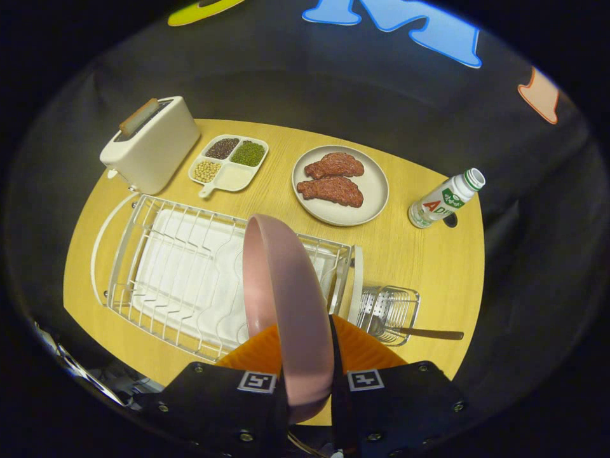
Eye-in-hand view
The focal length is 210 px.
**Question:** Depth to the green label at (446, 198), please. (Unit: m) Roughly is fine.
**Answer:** 0.30

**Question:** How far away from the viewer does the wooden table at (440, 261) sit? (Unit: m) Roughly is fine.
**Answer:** 0.38

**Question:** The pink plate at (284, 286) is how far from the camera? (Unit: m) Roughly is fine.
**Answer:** 0.09

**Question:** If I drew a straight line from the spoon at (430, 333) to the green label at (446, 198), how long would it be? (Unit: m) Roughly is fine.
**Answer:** 0.25

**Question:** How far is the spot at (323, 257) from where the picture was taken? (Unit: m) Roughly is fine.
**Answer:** 0.36

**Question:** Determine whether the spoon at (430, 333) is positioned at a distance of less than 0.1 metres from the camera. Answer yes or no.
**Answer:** no

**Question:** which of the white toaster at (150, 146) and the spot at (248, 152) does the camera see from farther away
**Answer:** spot at (248, 152)

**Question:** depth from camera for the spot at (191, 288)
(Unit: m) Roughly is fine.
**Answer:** 0.32

